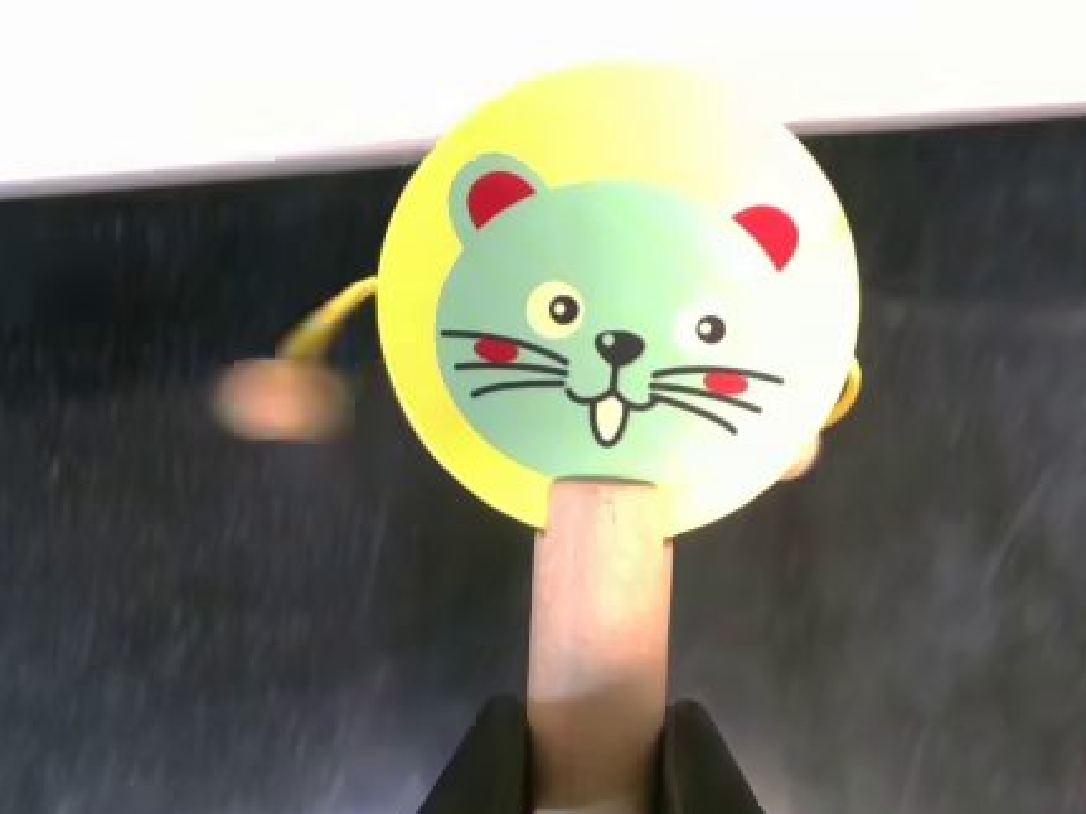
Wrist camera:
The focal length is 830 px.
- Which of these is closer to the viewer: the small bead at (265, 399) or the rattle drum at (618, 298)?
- I'd say the rattle drum.
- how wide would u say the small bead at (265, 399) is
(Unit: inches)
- Maybe 0.9 in.
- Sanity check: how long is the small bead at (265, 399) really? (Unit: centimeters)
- I'd guess 4.0 cm.
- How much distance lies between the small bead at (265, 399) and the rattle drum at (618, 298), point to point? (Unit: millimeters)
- Best guess: 199 mm.
